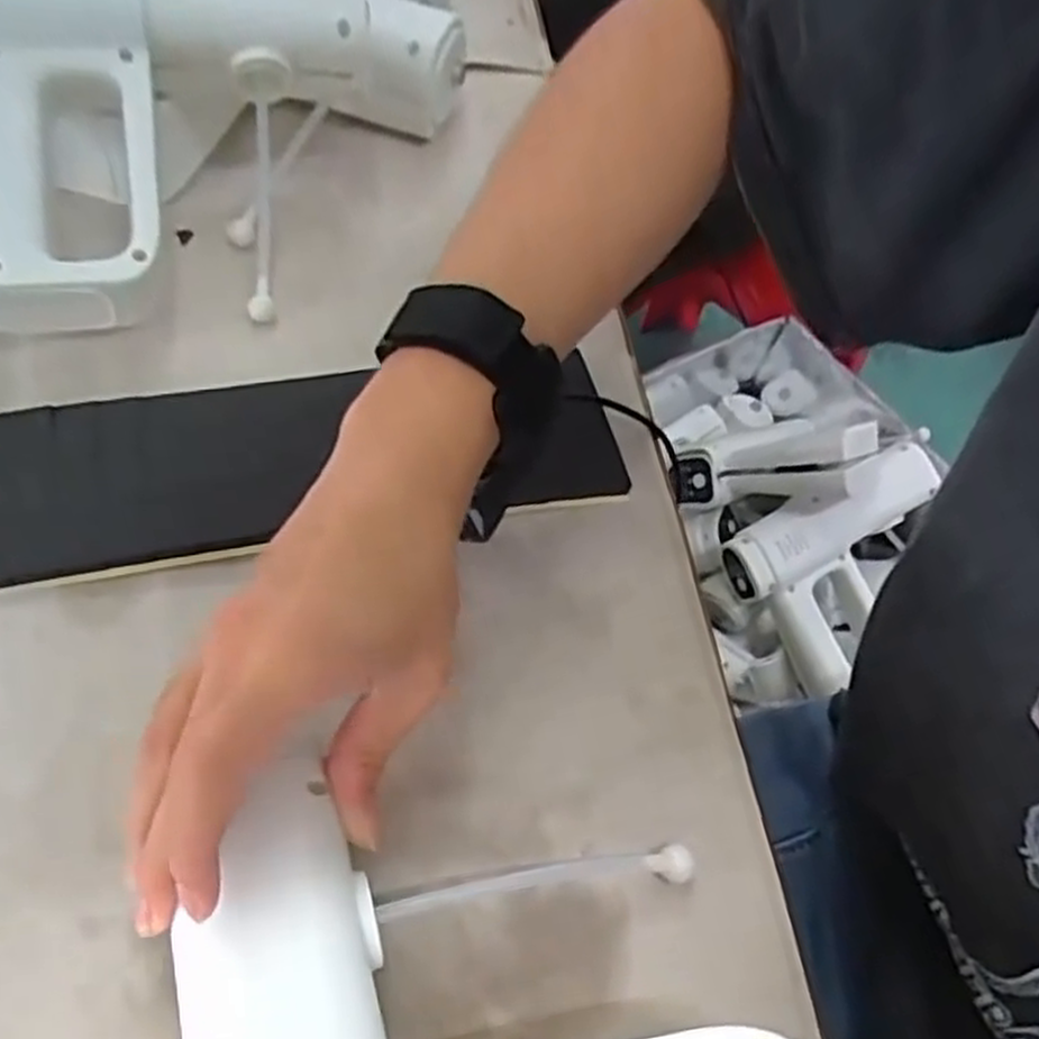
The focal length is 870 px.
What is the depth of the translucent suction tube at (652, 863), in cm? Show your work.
Endpoints: (376, 905), (695, 861)
Physical span ≈ 11.8 cm
Apparent span = √((695 - 376)² + (905 - 861)²) = 322 px
Depth = focal length × physical span / apparent span = 870 × 11.8 / 322 = 31.9 cm
